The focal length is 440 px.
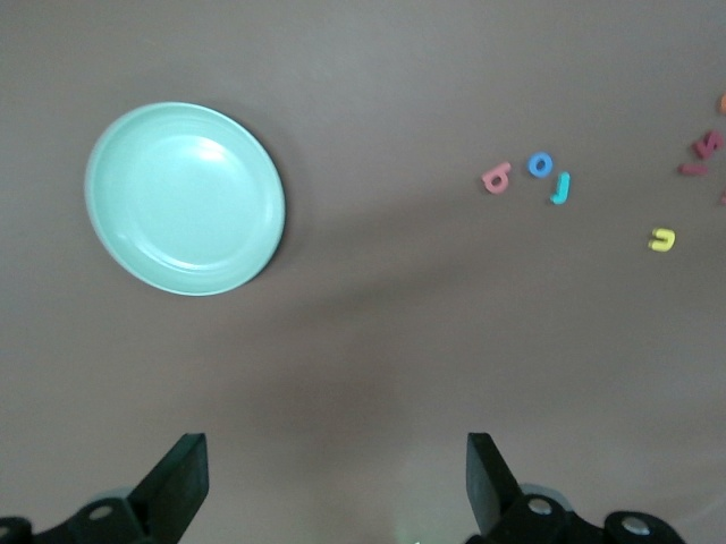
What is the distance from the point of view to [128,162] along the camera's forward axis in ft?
1.469

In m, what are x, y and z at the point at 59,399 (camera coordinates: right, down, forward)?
(-0.380, 0.152, 0.540)

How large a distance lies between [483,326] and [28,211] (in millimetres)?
526

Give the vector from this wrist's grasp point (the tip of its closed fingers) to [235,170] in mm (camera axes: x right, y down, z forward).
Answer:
(-127, -174, 294)

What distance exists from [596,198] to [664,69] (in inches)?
5.59

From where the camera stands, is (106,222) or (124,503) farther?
(106,222)

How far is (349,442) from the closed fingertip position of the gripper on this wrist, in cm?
43.5

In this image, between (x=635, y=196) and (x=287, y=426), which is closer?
(x=635, y=196)

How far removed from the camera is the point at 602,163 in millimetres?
476

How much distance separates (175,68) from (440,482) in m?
0.590

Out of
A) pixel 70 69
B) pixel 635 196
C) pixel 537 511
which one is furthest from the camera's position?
pixel 635 196

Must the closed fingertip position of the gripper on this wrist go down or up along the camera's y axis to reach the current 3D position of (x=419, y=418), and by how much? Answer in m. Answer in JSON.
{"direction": "down", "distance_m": 0.120}

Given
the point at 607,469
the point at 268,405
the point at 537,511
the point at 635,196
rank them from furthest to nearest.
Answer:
the point at 607,469 > the point at 268,405 > the point at 635,196 > the point at 537,511

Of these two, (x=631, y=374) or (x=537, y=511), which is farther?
(x=631, y=374)

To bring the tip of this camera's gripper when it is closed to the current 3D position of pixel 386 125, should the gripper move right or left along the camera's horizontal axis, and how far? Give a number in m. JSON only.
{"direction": "right", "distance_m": 0.031}

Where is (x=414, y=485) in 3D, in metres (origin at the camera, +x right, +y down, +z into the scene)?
(0.065, 0.284, 0.596)

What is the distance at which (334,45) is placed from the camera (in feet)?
1.423

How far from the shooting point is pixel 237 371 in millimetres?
535

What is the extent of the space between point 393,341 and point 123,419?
355mm

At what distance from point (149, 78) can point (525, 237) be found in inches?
16.98

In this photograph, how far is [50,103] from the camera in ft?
1.446

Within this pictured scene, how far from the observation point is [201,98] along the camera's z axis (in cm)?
44.4

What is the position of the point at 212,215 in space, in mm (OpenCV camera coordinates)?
(-166, -66, 472)

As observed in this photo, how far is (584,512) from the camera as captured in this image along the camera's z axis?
61.8 centimetres

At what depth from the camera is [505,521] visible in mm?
101

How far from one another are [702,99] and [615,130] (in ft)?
0.306

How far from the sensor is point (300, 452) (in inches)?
22.56
